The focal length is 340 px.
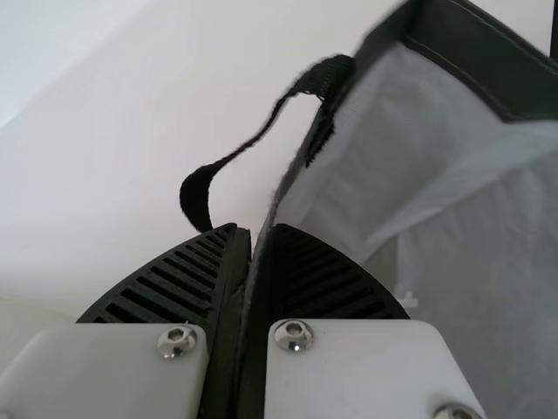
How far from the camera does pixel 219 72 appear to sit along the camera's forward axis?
1.166ft

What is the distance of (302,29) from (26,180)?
0.373 m

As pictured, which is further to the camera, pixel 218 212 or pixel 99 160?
pixel 218 212

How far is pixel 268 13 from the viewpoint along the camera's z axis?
1.053 feet

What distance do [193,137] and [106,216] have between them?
0.185 metres

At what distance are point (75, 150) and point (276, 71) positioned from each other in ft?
0.830

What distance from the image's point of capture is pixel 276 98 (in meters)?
0.387

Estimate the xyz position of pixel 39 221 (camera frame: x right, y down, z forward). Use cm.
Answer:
(-33.1, 2.4, 46.5)

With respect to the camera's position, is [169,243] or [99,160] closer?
[99,160]

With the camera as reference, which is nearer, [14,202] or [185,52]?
[185,52]

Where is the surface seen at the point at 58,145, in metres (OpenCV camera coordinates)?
(-0.256, -0.068, 0.391)

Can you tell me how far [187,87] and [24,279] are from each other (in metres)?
0.446

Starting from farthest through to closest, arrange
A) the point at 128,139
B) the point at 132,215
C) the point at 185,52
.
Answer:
the point at 132,215
the point at 128,139
the point at 185,52

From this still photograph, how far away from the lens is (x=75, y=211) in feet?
1.521

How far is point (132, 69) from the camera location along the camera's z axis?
13.66 inches

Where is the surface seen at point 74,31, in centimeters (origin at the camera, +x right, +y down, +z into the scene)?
(-19.5, -16.4, 32.1)

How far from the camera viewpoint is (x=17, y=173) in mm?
406

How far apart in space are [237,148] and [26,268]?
0.400 metres

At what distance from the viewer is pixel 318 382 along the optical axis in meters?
0.061

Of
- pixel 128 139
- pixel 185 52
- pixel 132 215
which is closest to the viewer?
pixel 185 52

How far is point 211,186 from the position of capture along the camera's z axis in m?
0.471

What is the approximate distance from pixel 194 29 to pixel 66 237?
14.32 inches

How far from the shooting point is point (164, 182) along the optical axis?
452 mm
